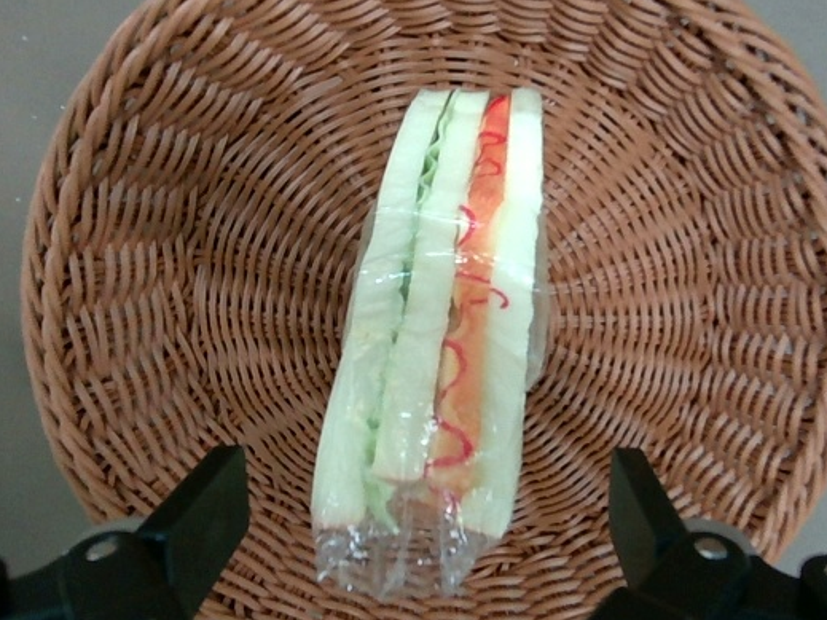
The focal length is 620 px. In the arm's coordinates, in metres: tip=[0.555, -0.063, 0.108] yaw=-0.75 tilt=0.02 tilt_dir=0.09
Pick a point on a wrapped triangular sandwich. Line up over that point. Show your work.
Wrapped triangular sandwich: at (443, 348)
Where the gripper would land: (433, 458)
Error right in the image ≈ 0.003 m
Error up in the image ≈ 0.029 m
Image right, in the arm's axes = (cos(yaw), sin(yaw)) = (cos(-0.75), sin(-0.75)) = (0.732, -0.682)
Image up, in the arm's axes = (-sin(yaw), cos(yaw)) = (0.682, 0.732)
Move = error right * image right + error up * image up = 0.003 * (0.732, -0.682) + 0.029 * (0.682, 0.732) = (0.022, 0.019) m
Goal = tip + move = (0.555, -0.063) + (0.022, 0.019) = (0.577, -0.044) m
Distance to move = sqrt(0.022^2 + 0.019^2) = 0.029 m
Lined up before the move (within 0.02 m)? 0.029 >= 0.02, so no
